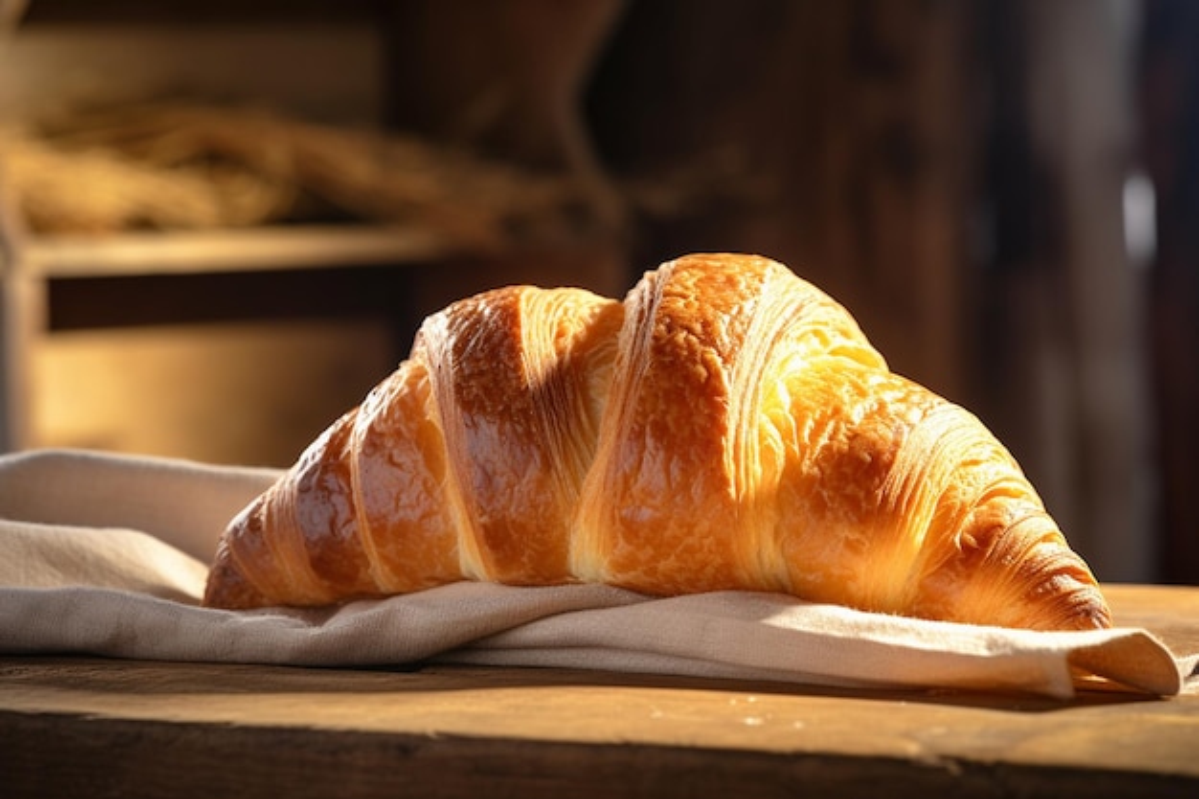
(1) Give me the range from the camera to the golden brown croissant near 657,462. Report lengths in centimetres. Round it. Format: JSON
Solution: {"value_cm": 45}
